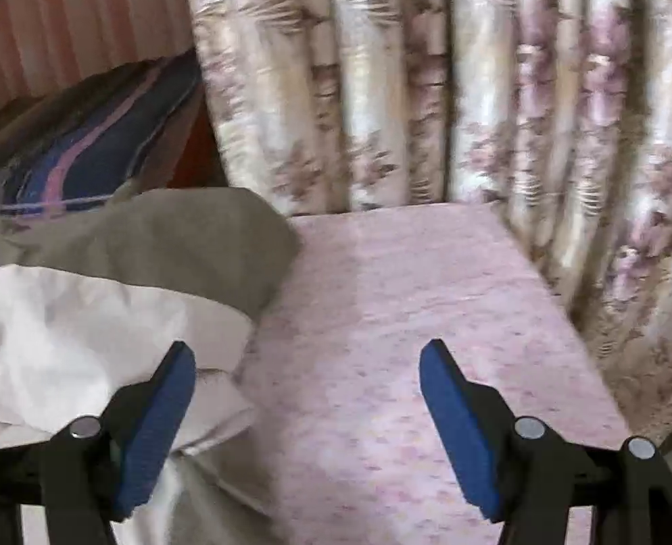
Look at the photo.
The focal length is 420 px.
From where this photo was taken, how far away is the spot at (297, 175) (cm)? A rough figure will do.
37 centimeters.
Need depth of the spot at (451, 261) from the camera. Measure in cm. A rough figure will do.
33 centimeters.
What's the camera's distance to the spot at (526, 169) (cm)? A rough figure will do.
38 centimeters.
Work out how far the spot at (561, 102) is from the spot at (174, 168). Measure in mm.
1446 millimeters.
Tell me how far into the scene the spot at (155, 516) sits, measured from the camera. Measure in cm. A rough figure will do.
19 centimeters.
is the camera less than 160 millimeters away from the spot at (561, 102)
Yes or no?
No.
